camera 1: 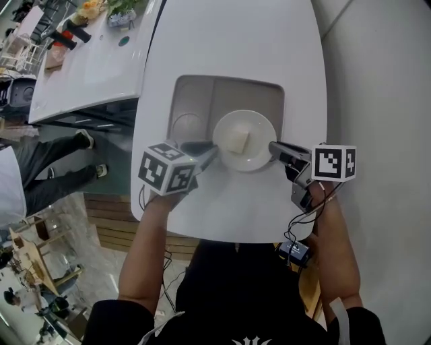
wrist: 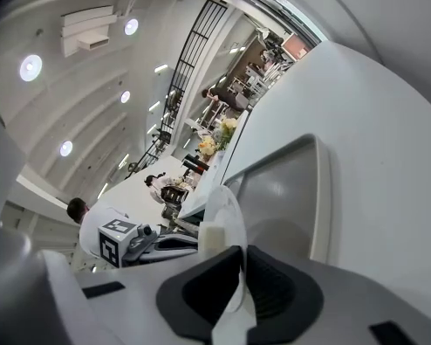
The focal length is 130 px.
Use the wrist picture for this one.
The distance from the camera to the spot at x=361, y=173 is 8.7 centimetres.
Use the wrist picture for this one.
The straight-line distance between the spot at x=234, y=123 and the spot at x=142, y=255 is 86.7 centimetres.
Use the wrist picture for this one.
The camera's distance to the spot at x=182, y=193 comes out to 217.5 centimetres.
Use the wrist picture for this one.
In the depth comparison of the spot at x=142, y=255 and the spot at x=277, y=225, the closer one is the spot at x=277, y=225.
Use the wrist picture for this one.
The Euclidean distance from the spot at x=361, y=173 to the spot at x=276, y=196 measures 12.8 centimetres.
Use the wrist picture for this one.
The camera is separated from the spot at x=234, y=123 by 87.2 centimetres.
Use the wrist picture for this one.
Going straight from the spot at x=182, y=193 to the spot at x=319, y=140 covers 217.9 centimetres.
